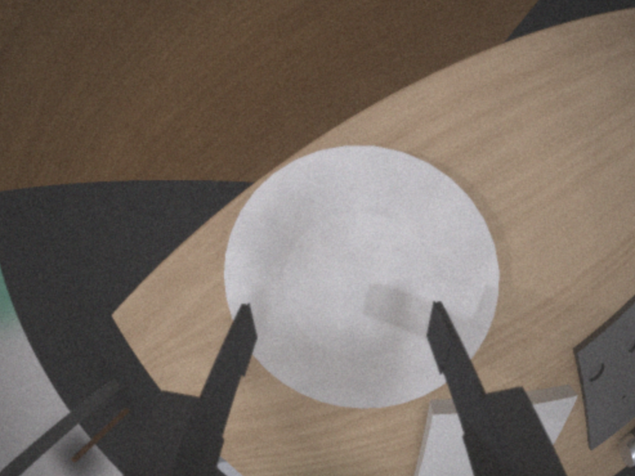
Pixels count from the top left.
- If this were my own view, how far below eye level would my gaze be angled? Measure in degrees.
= 74
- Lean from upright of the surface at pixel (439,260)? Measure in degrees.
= 65
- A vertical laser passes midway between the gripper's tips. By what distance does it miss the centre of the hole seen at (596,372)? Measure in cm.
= 22.7
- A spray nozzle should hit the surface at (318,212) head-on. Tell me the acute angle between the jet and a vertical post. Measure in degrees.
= 25
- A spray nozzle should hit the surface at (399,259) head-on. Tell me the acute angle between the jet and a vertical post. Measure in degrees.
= 0
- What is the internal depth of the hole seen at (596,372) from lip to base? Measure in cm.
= 0.5
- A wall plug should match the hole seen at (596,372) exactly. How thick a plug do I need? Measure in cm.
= 2.0
